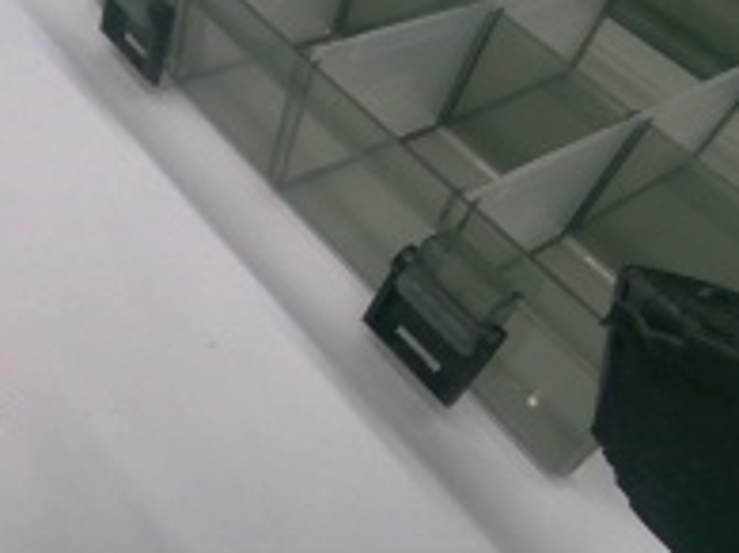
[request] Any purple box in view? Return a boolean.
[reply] False
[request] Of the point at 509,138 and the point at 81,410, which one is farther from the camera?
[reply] The point at 509,138
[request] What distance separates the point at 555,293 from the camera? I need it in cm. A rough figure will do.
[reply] 16 cm
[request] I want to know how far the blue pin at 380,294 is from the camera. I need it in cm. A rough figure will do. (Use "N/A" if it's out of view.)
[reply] N/A
